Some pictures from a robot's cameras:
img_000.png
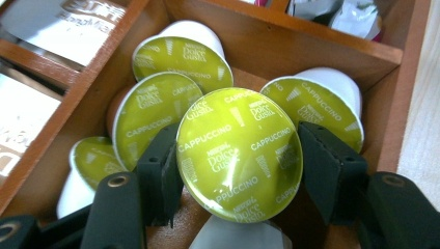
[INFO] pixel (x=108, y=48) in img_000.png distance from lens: 10.4 centimetres.
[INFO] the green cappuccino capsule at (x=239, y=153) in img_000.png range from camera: 7.8 centimetres.
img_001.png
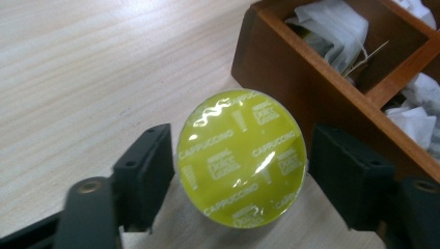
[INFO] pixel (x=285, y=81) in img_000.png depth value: 10.1 centimetres.
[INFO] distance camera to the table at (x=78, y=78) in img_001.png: 13.4 centimetres.
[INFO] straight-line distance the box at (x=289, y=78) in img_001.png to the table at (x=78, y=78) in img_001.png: 12.1 centimetres.
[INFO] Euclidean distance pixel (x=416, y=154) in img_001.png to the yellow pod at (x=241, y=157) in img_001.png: 6.1 centimetres.
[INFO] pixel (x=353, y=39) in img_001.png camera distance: 10.5 centimetres.
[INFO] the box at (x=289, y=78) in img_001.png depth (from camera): 10.4 centimetres.
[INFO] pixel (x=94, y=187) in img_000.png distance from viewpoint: 8.4 centimetres.
